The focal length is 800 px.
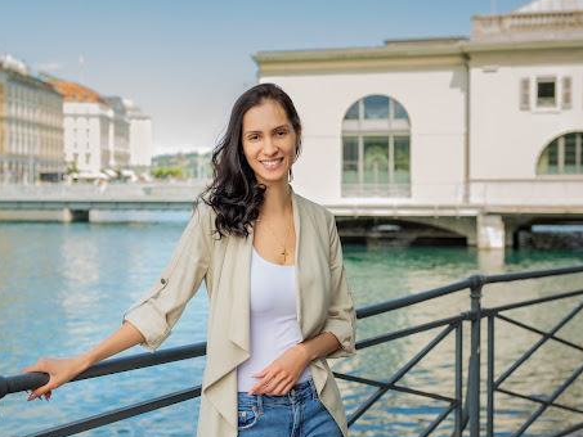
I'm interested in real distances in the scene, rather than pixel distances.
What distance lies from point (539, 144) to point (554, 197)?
3506mm

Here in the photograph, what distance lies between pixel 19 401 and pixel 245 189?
8937 mm

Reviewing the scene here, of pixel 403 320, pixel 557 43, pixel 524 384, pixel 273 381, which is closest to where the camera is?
pixel 273 381

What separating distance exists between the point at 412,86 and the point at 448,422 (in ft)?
85.9

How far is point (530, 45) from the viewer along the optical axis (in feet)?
107

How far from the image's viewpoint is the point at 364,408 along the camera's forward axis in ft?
11.5

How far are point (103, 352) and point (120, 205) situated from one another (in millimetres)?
42968

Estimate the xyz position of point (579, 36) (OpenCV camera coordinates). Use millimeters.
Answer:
(11447, -7237, 32766)

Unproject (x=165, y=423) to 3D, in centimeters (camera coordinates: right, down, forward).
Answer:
(-146, 237, 912)

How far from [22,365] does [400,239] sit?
23.0 metres

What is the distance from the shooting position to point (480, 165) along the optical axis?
33.3 metres

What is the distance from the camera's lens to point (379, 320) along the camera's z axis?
15689 millimetres

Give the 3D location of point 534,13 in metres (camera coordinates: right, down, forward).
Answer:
(9.94, -8.40, 33.64)

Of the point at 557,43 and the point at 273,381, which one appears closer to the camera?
the point at 273,381

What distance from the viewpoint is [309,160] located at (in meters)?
34.5

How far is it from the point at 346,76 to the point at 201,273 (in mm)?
32849

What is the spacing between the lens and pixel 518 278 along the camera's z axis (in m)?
4.12

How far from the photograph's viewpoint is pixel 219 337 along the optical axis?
2.11 m

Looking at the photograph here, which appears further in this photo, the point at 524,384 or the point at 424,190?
the point at 424,190

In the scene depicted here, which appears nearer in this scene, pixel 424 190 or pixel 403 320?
pixel 403 320

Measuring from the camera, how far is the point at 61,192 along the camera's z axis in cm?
4717

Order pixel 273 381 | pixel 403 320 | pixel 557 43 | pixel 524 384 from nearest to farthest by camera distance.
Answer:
pixel 273 381 < pixel 524 384 < pixel 403 320 < pixel 557 43

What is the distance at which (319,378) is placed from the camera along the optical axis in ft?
7.19
